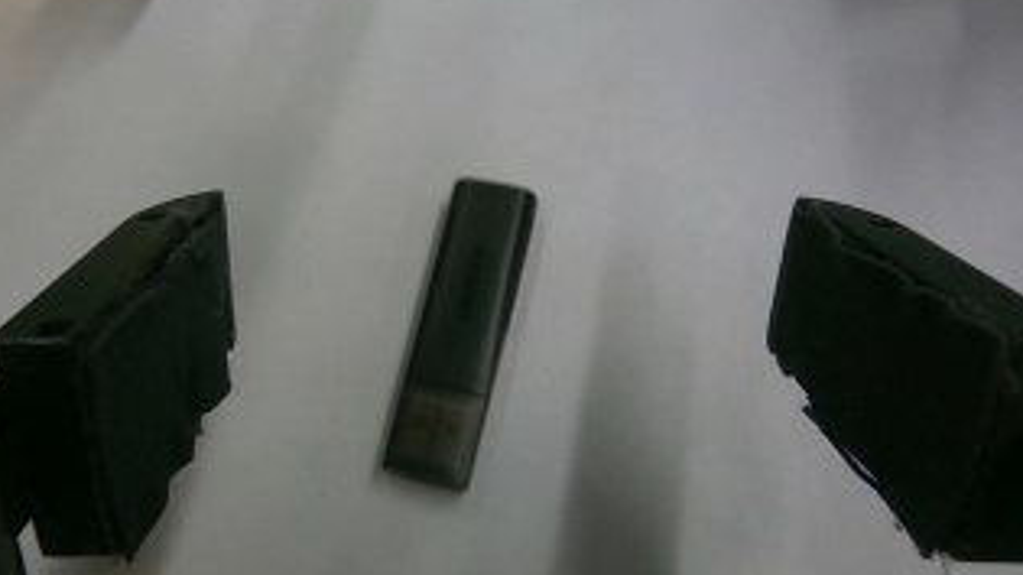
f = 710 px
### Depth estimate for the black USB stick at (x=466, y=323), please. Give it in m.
0.135 meters

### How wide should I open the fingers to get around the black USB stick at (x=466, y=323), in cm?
1.7 centimeters

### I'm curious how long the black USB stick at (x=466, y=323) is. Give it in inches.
2.4 inches

